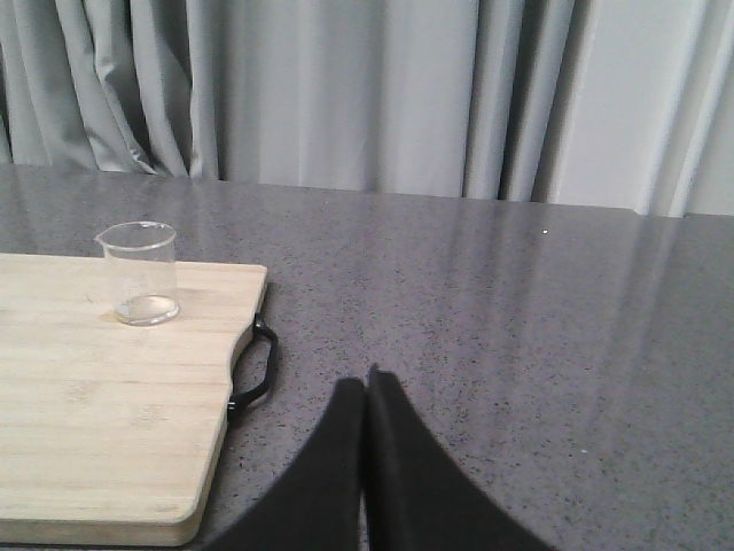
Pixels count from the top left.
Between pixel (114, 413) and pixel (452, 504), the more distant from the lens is pixel (114, 413).
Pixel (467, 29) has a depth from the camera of 702 mm.
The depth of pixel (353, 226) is 659 mm.
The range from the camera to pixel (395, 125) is 775 mm.
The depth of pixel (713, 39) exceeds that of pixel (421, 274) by 148 mm.
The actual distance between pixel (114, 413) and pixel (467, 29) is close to 601 mm.
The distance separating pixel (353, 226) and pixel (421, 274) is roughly 141 mm.
